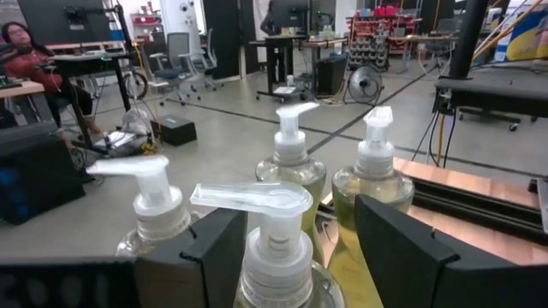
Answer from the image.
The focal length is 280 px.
Q: Pixel column 287, row 83 further away than pixel column 82, row 133? Write 1 for yes and 0 for no.
A: 1
Q: Which sits in front relative to the camera, pixel column 25, row 179 or pixel column 503, row 220?
A: Pixel column 503, row 220.
Q: Determine whether pixel column 207, row 52 is positioned at a distance of less than 2.7 metres from the camera. Write 1 for yes and 0 for no.
A: 0
Q: How far does pixel column 352, row 45 lie from the point of view of this shot?
A: 4.95 metres.
Q: What is the distance between pixel column 287, row 83 and pixel column 56, row 186, measured point to point?
A: 3.14 metres.
Q: Estimate how far from the lens pixel column 56, row 186 is.
A: 1.98 metres.
